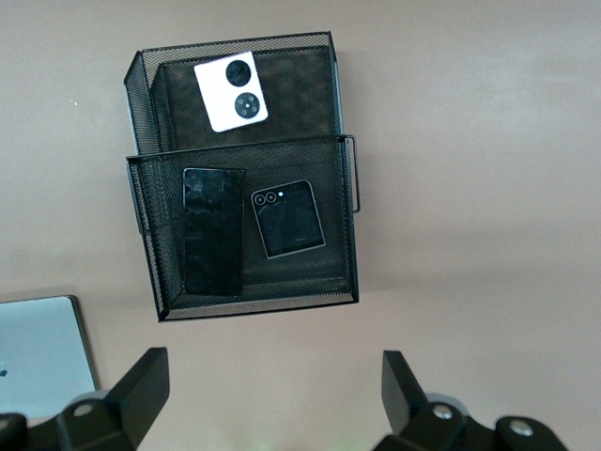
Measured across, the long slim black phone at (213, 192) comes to 6.9 cm.
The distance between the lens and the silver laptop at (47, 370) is 61.3 cm.
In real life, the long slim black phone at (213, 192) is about 15.3 cm long.
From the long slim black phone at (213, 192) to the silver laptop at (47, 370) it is 47.5 cm.
